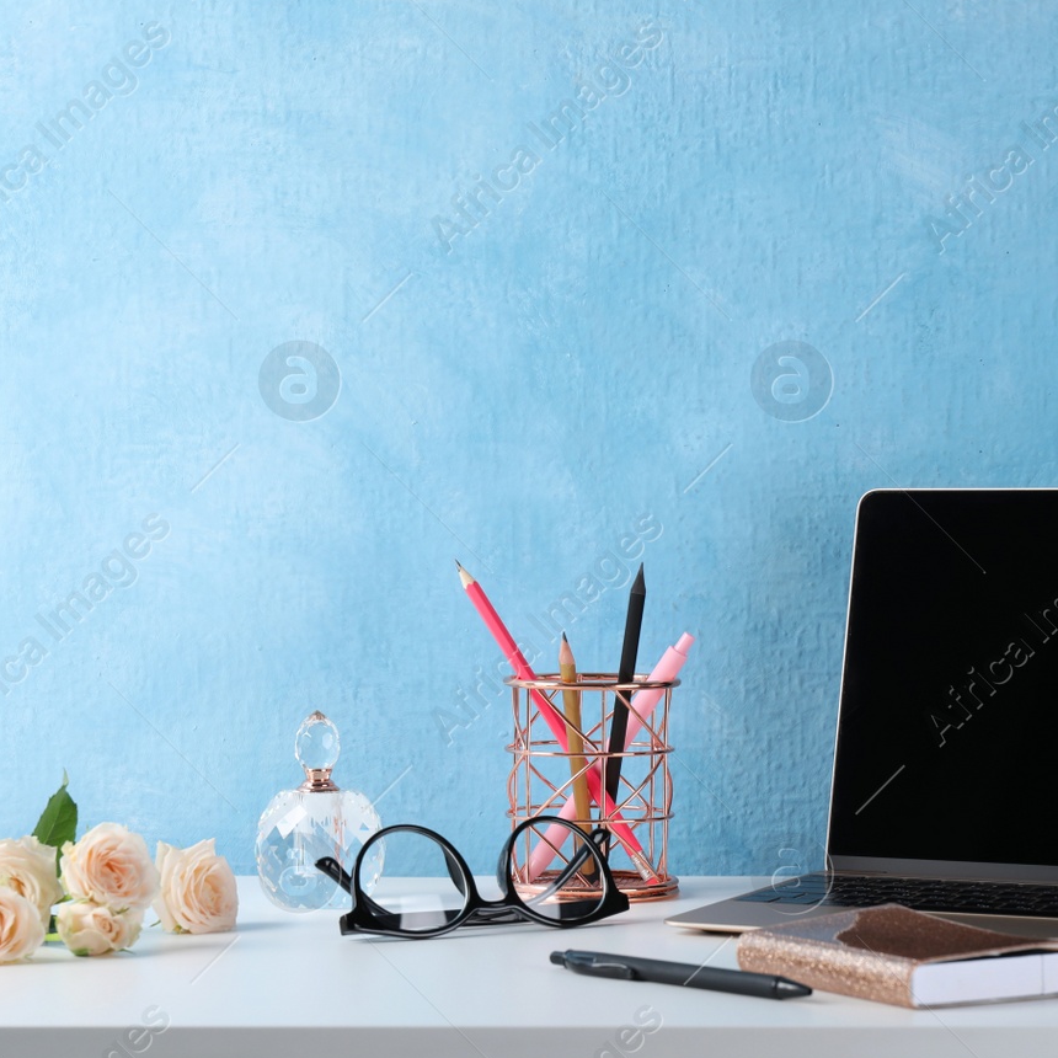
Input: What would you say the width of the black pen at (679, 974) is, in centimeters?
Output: 1.0 cm
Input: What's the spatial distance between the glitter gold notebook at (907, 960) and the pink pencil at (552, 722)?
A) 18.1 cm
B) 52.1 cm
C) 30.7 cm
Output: C
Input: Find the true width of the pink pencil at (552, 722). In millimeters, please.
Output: 7 mm
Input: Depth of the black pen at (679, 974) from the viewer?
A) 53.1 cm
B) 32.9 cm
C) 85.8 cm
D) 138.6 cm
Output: C
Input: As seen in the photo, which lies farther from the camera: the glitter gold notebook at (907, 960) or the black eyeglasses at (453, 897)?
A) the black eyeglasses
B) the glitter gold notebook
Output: A
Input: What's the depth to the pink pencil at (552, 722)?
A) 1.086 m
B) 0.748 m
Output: A
